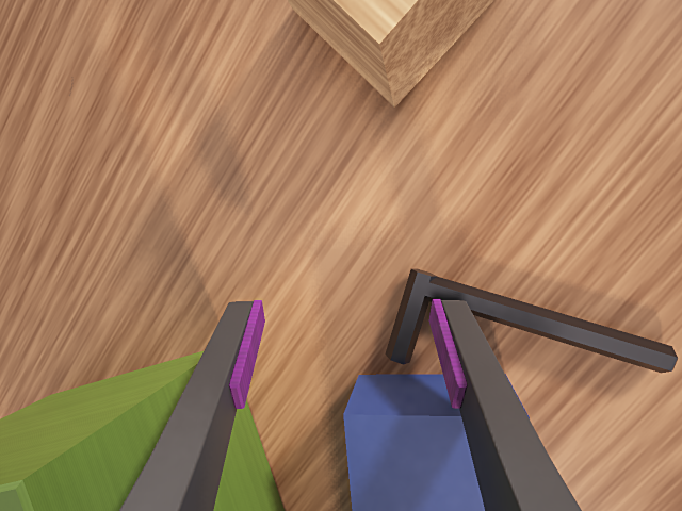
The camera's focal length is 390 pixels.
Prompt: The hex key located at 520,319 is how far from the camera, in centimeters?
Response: Around 10.2 cm.

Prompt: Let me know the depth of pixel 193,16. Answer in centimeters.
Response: Around 11.8 cm.

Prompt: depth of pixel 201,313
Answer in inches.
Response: Around 5.0 in.

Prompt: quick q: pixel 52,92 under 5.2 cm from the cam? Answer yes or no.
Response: No.

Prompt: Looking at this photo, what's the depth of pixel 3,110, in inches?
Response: Around 5.3 in.

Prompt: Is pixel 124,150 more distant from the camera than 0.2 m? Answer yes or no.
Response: No.

